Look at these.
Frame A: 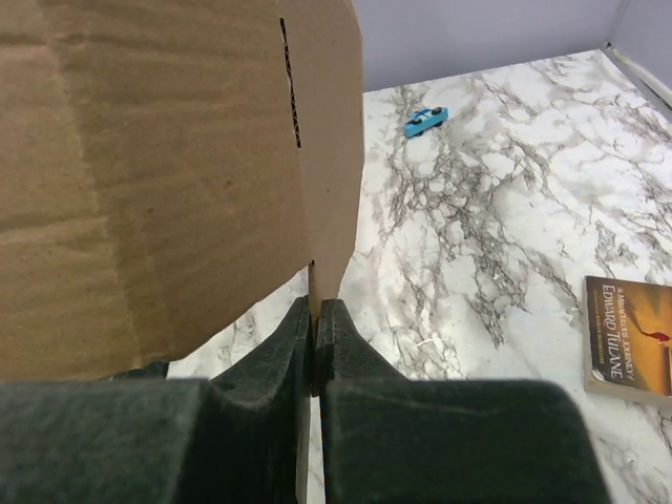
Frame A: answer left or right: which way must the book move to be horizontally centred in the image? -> Left.
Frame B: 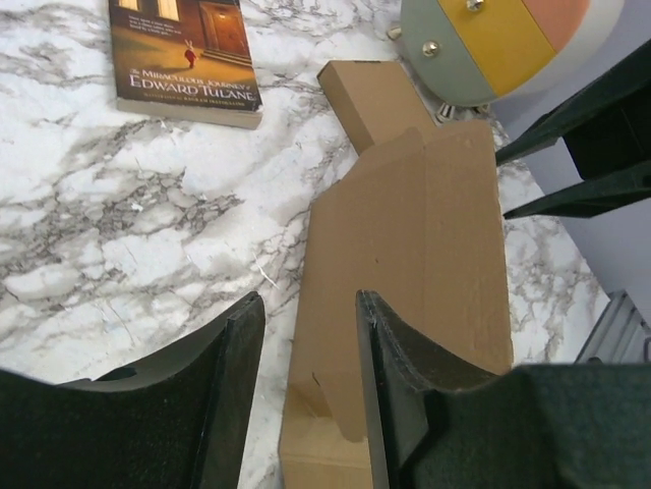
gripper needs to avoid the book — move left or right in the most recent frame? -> Right.
